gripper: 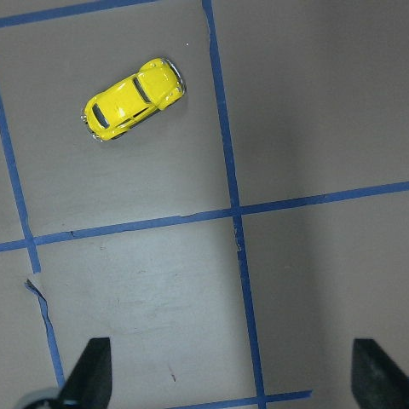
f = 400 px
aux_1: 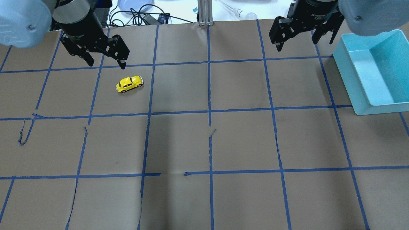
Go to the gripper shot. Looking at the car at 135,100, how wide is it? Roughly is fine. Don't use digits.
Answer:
Two inches.
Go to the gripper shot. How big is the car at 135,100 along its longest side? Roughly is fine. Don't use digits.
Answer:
Four inches.
